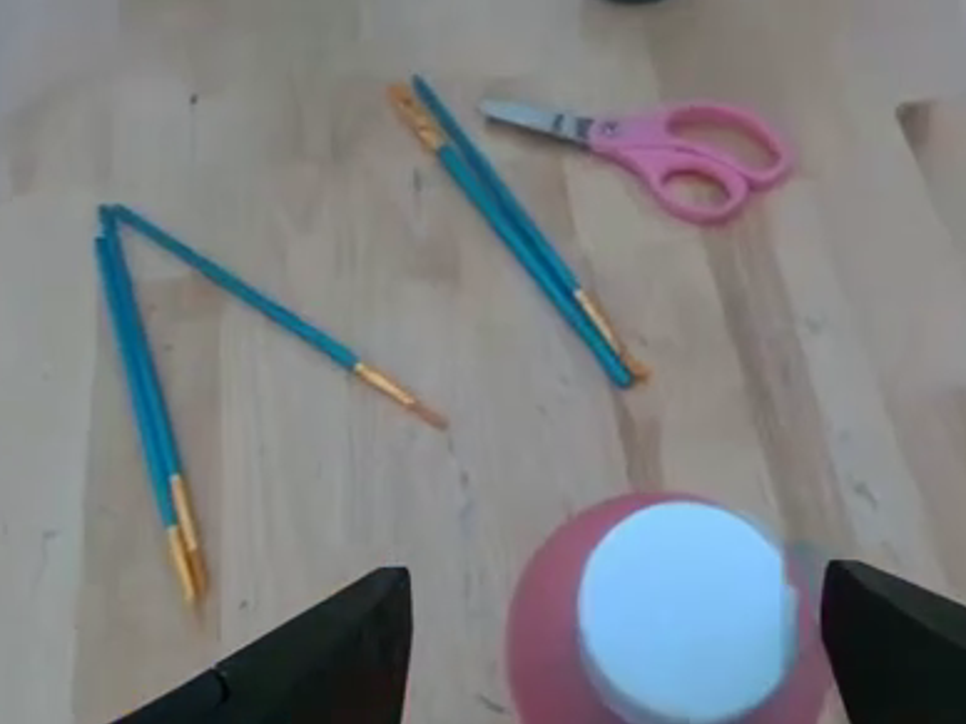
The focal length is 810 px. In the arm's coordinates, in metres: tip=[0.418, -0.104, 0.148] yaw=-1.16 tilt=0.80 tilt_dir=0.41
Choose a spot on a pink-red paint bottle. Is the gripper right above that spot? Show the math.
Pink-red paint bottle: at (668, 665)
Going straight down, the gripper lands at: (611, 589)
Error right in the picture ≈ 0.006 m
Error up in the picture ≈ -0.012 m
Picture right, in the arm's axes = (cos(yaw), sin(yaw)) = (cos(-1.16), sin(-1.16)) = (0.399, -0.917)
Picture up, in the arm's axes = (-sin(yaw), cos(yaw)) = (0.917, 0.399)
Move = error right * picture right + error up * picture up = 0.006 * (0.399, -0.917) + (-0.012) * (0.917, 0.399) = (-0.009, -0.010) m
New position = tip + move = (0.418, -0.104) + (-0.009, -0.010) = (0.409, -0.114) m
Distance to move = sqrt((-0.009)^2 + (-0.010)^2) = 0.013 m
Lined up (within 0.02 m)? 0.013 < 0.02, so yes
